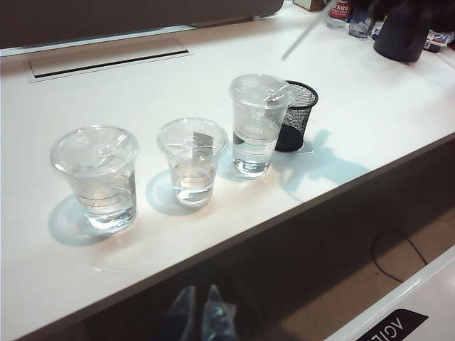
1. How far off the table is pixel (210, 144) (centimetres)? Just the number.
10.1
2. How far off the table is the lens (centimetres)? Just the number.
38.0
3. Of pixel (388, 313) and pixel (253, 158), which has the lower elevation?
pixel (388, 313)
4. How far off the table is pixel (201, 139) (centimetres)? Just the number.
10.3
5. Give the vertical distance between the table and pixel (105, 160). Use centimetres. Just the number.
12.2
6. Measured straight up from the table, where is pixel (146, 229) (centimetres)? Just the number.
0.0
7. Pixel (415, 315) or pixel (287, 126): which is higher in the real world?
pixel (287, 126)
